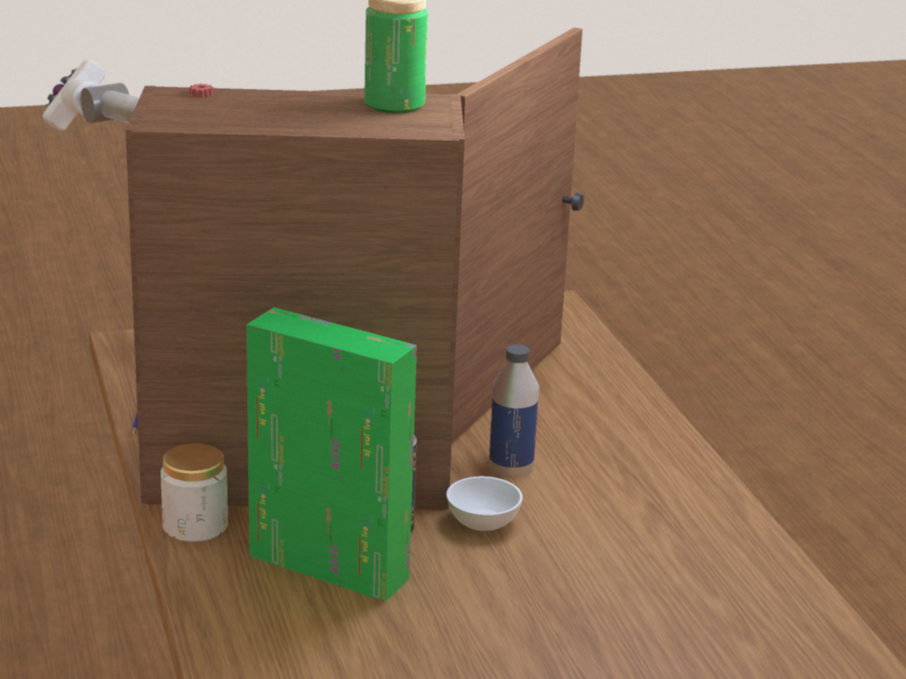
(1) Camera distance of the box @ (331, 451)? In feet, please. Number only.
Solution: 7
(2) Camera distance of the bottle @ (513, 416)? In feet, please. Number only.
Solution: 8
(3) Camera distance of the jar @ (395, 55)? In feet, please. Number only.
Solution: 7
